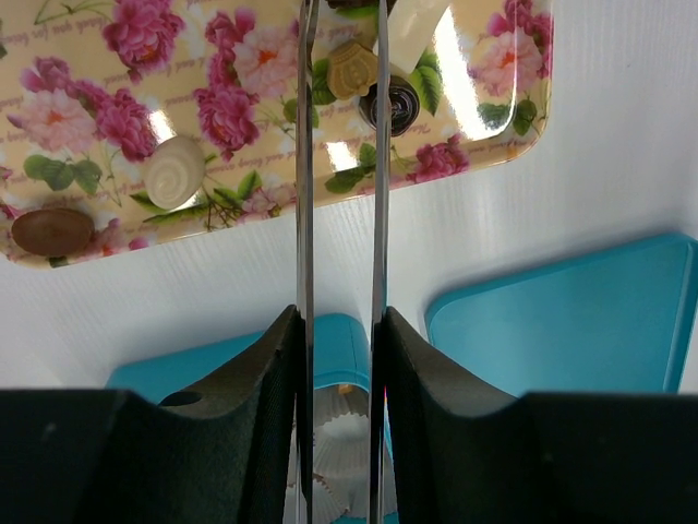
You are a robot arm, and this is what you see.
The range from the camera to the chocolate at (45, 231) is 21.5 centimetres.
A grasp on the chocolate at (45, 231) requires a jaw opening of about 2.5 centimetres.
